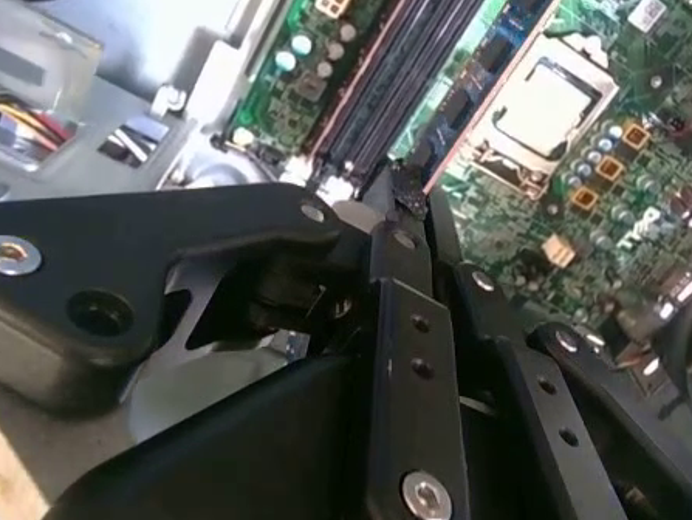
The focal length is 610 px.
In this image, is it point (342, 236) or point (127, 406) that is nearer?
point (127, 406)

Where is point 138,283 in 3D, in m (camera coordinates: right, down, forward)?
(-0.026, 0.003, 0.077)

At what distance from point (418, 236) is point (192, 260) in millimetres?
57

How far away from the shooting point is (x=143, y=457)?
0.063 meters

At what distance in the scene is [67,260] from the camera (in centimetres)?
7.5

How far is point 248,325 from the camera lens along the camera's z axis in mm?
108

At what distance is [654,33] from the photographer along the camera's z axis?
0.254m

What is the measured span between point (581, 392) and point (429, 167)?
7.7cm

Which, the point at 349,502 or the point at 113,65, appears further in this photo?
the point at 113,65

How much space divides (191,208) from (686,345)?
9.59 inches

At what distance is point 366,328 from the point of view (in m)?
0.095

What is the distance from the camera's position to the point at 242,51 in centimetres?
27.2

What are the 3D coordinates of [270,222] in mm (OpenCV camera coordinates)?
(-13, -6, 104)

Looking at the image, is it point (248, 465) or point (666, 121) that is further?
point (666, 121)

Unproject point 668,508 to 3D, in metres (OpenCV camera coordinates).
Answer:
(0.047, 0.036, 0.087)

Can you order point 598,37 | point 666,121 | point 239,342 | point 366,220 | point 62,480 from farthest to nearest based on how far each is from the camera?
1. point 666,121
2. point 598,37
3. point 366,220
4. point 239,342
5. point 62,480

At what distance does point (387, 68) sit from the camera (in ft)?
0.846

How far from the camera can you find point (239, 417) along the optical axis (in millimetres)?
72

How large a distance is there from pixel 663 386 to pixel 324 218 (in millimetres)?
252

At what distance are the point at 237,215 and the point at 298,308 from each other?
0.022 meters

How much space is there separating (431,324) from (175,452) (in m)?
0.045

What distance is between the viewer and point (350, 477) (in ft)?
0.221

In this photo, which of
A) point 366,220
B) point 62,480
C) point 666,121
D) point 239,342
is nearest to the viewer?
point 62,480
